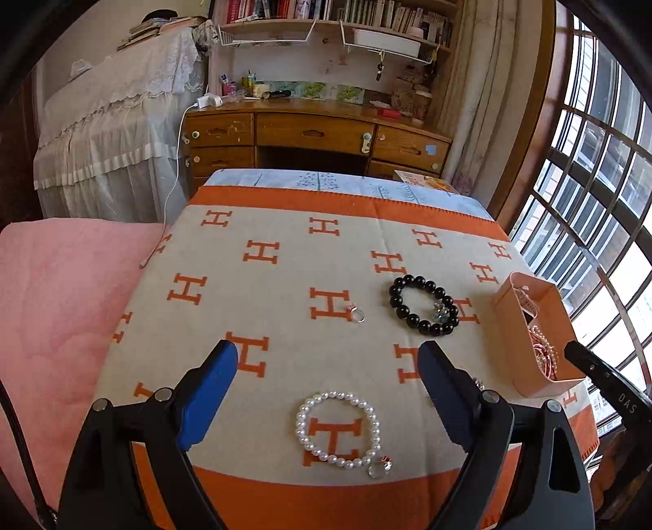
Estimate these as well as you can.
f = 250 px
Query: In terms of distance to the camera, which is greater: the surface at [155, 133] or the surface at [350, 411]?
Result: surface at [155, 133]
Query: Which is closest to the camera between the surface at [232, 89] and the surface at [451, 467]?
Result: surface at [451, 467]
Query: What distance is there between the surface at [451, 467] and the surface at [318, 478]? Measure in centimetres. Leave out the unit.
Result: 12.3
Query: Is the surface at [318, 478] nearer the camera than the surface at [199, 303] is? True or false?
Result: True
